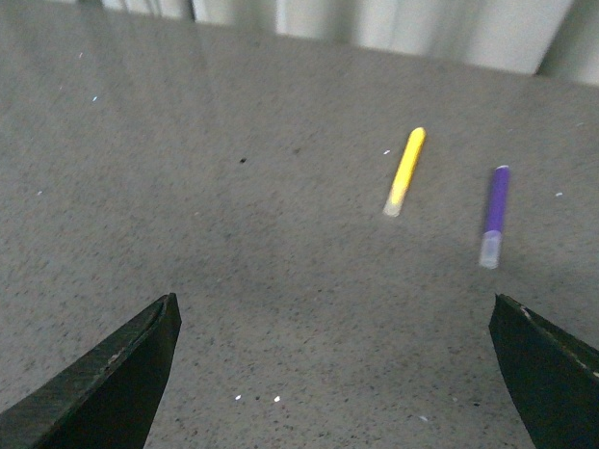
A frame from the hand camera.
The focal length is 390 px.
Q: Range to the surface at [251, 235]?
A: 37.8 cm
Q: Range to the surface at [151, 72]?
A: 55.1 cm
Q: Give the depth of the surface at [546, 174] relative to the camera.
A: 43.6 cm
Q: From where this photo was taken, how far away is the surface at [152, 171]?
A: 43.2 cm
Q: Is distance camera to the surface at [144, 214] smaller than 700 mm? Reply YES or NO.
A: YES
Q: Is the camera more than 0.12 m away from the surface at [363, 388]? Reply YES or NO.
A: YES
